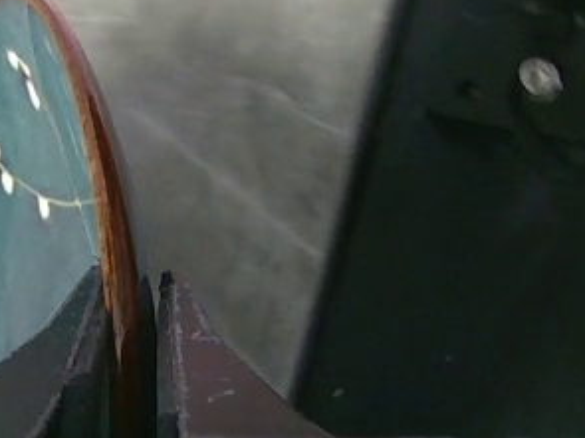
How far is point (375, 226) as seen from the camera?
26.0 cm

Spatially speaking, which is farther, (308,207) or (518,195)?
(308,207)

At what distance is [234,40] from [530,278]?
0.131m

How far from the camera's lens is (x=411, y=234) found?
0.838 ft

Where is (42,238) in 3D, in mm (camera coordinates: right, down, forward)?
(-67, 5, 203)

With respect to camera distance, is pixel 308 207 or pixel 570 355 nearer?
pixel 570 355

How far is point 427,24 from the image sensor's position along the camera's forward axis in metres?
0.262

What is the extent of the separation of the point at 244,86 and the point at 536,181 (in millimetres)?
104

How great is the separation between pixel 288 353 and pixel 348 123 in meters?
0.080

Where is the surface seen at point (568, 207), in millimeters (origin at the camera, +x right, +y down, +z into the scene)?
(80, -4, 242)

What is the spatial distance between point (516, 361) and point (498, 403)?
13 millimetres

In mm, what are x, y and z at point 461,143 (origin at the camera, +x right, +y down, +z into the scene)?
(52, -24, 254)

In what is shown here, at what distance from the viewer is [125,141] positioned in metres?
0.296

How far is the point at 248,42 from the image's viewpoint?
28.5 cm

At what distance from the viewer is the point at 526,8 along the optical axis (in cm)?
24.4

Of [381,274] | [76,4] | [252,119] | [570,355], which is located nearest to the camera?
[570,355]

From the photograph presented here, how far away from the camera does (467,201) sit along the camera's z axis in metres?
0.251

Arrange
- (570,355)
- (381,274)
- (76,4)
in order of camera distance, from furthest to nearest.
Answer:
(76,4), (381,274), (570,355)

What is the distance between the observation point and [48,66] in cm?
18.2

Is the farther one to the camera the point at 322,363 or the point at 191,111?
the point at 191,111

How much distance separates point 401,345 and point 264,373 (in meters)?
0.047

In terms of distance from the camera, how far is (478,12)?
24.9 centimetres
